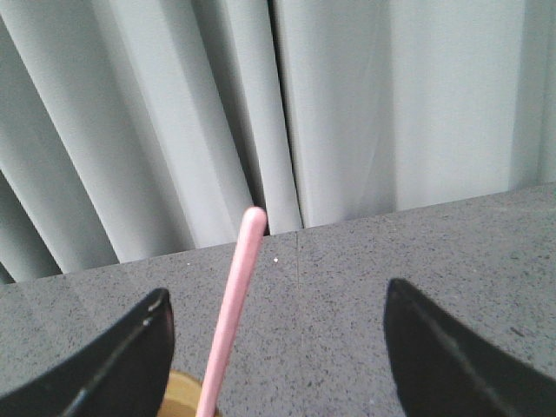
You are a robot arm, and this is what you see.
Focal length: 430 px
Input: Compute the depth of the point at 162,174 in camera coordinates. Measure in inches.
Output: It's about 20.5 in away.
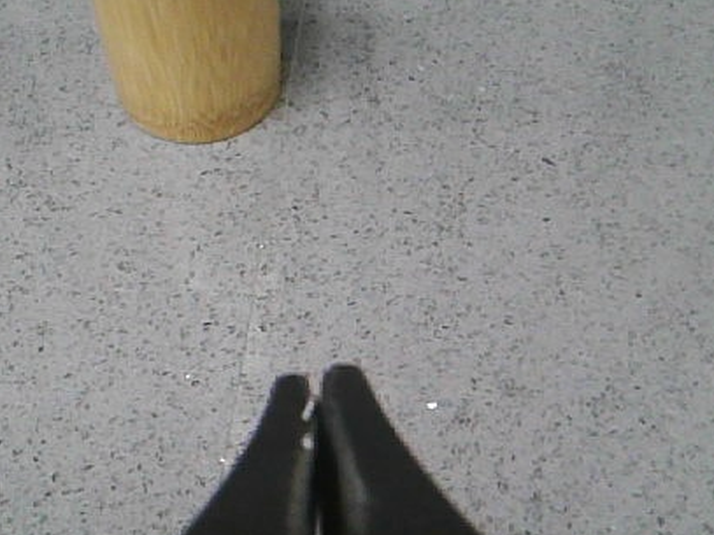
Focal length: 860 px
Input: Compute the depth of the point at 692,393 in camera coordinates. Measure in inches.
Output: It's about 13.1 in away.
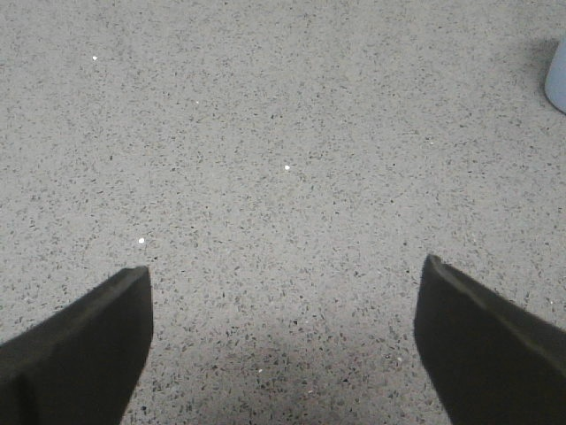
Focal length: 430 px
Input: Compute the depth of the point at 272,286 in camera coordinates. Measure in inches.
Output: It's about 10.9 in away.
